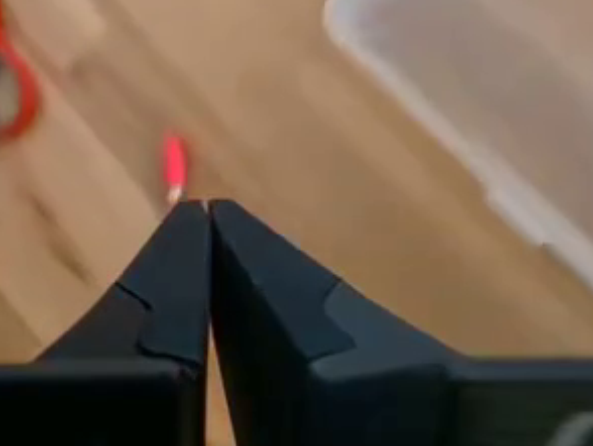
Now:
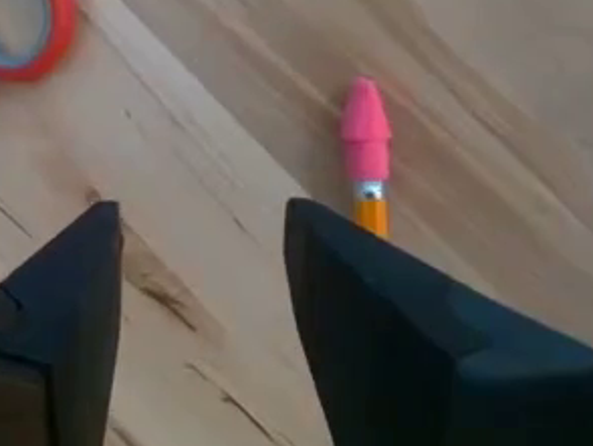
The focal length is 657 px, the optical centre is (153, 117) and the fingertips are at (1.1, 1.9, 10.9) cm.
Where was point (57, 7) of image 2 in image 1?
[27, 97]
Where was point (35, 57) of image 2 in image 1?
[14, 124]
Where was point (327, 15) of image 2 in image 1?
[160, 100]
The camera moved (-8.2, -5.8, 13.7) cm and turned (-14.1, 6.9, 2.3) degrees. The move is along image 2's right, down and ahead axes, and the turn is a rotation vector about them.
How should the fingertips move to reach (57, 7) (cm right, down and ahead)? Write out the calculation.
Match in image 1: (27, 97)
Lens distortion: small
Without the rotation = (27, 97) rotated by (14.1, -6.9, -2.3) degrees = (-69, -66)
Parallax in x = -69 - 57 = -126 px
Pixels from centre = -69 - 153 = -222 px
Depth = (focal length * move right - pixels from centre * move ahead) / parallax = (657 * (-8.2) - (-222) * 13.7) / (-126) = (-5387.4 - (-3041.4)) / (-126) = -2346 / (-126) = 18.6 cm
Right of the camera = (x - centre x) * depth / focal length = (57 - 153) * 18.6 / 657 = -2.7 cm
Down from the camera = (y - centre y) * depth / focal length = (7 - 117) * 18.6 / 657 = -3.1 cm
Offset = (right, down, depth) - fingertips = (-2.7, -3.1, 18.6) - (1.1, 1.9, 10.9) = (-3.8, -5.0, 7.7) cm
If I closed now, would that point be between the fingertips? no
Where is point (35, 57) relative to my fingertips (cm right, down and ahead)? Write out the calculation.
Match in image 1: (14, 124)
Lens distortion: small
Without the rotation = (14, 124) rotated by (14.1, -6.9, -2.3) degrees = (-80, -36)
Parallax in x = -80 - 35 = -115 px
Pixels from centre = -80 - 153 = -233 px
Depth = (focal length * move right - pixels from centre * move ahead) / parallax = (657 * (-8.2) - (-233) * 13.7) / (-115) = (-5387.4 - (-3192.1)) / (-115) = -2195.3 / (-115) = 19.1 cm
Right of the camera = (x - centre x) * depth / focal length = (35 - 153) * 19.1 / 657 = -3.4 cm
Down from the camera = (y - centre y) * depth / focal length = (57 - 117) * 19.1 / 657 = -1.7 cm
Offset = (right, down, depth) - fingertips = (-3.4, -1.7, 19.1) - (1.1, 1.9, 10.9) = (-4.5, -3.6, 8.2) cm
If I closed now, would that point be between the fingertips? no
